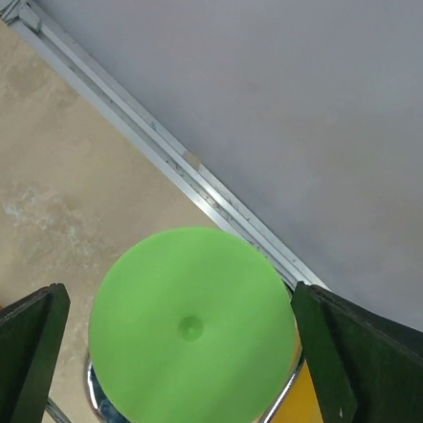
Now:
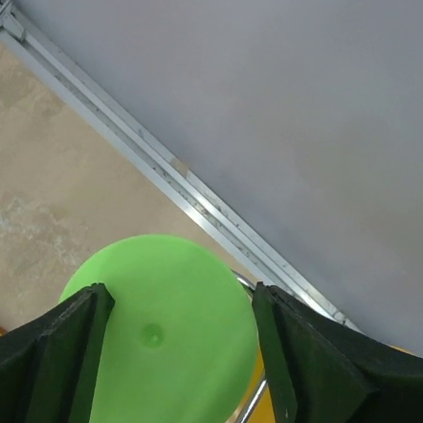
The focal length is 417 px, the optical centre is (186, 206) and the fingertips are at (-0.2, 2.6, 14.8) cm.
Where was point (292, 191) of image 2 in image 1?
[305, 186]
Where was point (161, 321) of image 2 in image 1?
[199, 314]
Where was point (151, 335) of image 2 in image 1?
[187, 327]
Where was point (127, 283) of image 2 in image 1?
[163, 276]
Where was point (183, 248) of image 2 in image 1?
[220, 242]
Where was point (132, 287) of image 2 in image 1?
[168, 280]
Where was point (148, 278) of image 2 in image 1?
[184, 271]
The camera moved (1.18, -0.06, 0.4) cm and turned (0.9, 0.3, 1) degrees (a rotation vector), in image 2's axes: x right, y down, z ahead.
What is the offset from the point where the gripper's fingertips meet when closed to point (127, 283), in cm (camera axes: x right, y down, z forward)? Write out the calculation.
Same point in image 1: (163, 276)
Lens distortion: small
With the camera's turn undone = (163, 276) rotated by (-0.9, -0.3, -1) degrees = (162, 283)
Shift in x = 162 - 127 = 35 px
Pixels from centre = 162 - 186 = -24 px
Depth = (focal length · move right - pixels from centre · move ahead) / shift = (417 · 1.18 - (-24) · 0.4) / 35 = (492.06 - (-9.6)) / 35 = 501.66 / 35 = 14.3 cm
Right of the camera = (x - centre x) · depth / focal length = (127 - 186) · 14.3 / 417 = -2.0 cm
Down from the camera = (y - centre y) · depth / focal length = (283 - 206) · 14.3 / 417 = 2.6 cm
Offset = (right, down, depth) - fingertips = (-2.0, 2.6, 14.3) - (-0.2, 2.6, 14.8) = (-1.8, 0.0, -0.5) cm
Would closing now pinch that exact spot? yes
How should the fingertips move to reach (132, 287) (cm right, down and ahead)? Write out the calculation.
Same point in image 1: (168, 280)
Lens distortion: small
With the camera's turn undone = (168, 280) rotated by (-0.9, -0.3, -1) degrees = (167, 287)
Shift in x = 167 - 132 = 35 px
Pixels from centre = 167 - 186 = -19 px
Depth = (focal length · move right - pixels from centre · move ahead) / shift = (417 · 1.18 - (-19) · 0.4) / 35 = (492.06 - (-7.6)) / 35 = 499.66 / 35 = 14.3 cm
Right of the camera = (x - centre x) · depth / focal length = (132 - 186) · 14.3 / 417 = -1.9 cm
Down from the camera = (y - centre y) · depth / focal length = (287 - 206) · 14.3 / 417 = 2.8 cm
Offset = (right, down, depth) - fingertips = (-1.9, 2.8, 14.3) - (-0.2, 2.6, 14.8) = (-1.7, 0.2, -0.5) cm
Would closing now pinch that exact spot? yes
